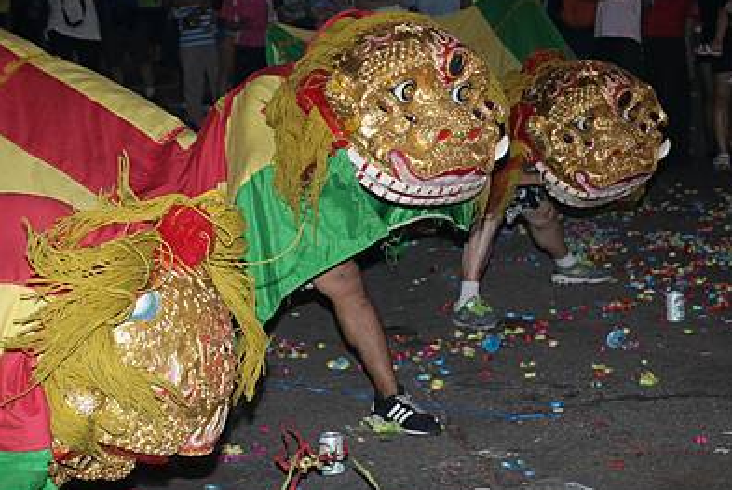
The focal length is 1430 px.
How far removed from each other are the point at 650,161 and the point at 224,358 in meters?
2.84

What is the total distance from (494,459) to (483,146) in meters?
1.15

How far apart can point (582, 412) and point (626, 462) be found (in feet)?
1.95

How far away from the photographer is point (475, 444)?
16.9 ft

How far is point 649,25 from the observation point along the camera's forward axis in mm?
10570

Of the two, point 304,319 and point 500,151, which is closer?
point 500,151

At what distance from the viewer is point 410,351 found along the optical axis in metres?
6.41

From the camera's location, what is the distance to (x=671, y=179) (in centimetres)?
1026

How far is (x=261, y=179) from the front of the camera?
4622 mm

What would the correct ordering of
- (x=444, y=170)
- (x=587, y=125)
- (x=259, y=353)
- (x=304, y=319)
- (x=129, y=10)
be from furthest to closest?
(x=129, y=10) → (x=304, y=319) → (x=587, y=125) → (x=444, y=170) → (x=259, y=353)

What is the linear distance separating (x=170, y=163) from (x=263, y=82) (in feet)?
1.50

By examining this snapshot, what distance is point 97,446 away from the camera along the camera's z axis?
311 cm

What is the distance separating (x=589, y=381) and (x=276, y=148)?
1942 millimetres

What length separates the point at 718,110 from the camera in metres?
10.8

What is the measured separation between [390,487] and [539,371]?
1.43 meters

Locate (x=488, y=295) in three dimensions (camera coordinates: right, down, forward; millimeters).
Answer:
(635, 260, 7384)

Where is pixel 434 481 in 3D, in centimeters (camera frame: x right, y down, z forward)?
(23, 79, 480)

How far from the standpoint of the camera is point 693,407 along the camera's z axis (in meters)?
5.44

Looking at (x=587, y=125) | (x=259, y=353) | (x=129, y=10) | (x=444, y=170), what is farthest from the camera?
(x=129, y=10)

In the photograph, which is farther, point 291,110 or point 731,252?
point 731,252

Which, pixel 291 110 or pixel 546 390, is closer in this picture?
pixel 291 110

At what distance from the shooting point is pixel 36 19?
13.6 m

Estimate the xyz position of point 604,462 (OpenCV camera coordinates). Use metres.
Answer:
(0.82, 0.75, 4.89)
